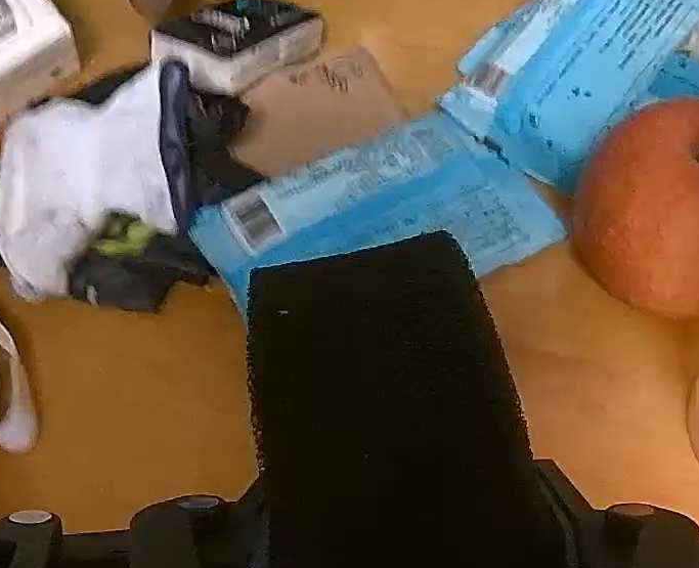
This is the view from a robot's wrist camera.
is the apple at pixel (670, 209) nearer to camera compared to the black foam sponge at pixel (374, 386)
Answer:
no
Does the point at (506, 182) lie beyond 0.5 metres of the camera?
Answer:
no
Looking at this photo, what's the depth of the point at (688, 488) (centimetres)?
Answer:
~22.3 centimetres
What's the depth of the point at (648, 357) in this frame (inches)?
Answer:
~9.8 inches
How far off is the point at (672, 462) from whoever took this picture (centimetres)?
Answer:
~22.9 centimetres
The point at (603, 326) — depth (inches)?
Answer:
~10.2 inches
